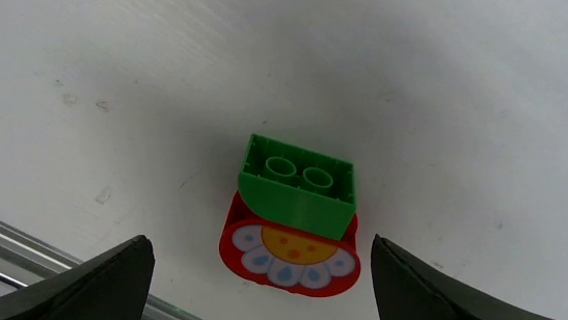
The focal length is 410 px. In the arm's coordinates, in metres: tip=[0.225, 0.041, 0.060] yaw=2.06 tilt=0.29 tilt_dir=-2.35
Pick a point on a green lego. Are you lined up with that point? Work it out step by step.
Green lego: pixel (300, 188)
Spot straight below the gripper: (266, 219)
Error right in the picture ≈ 0.013 m
Error up in the picture ≈ 0.014 m
Picture right, in the arm's axes = (cos(yaw), sin(yaw)) = (cos(2.06), sin(2.06)) = (-0.470, 0.883)
Picture up, in the arm's axes = (-sin(yaw), cos(yaw)) = (-0.883, -0.470)
Move = error right × picture right + error up × picture up = 0.013 × (-0.470, 0.883) + 0.014 × (-0.883, -0.470) = (-0.018, 0.005) m
Goal = tip + move = (0.225, 0.041) + (-0.018, 0.005) = (0.207, 0.046) m
Distance to move = √((-0.018)² + 0.005²) = 0.019 m
Lined up (within 0.02 m)? 0.019 < 0.02, so yes
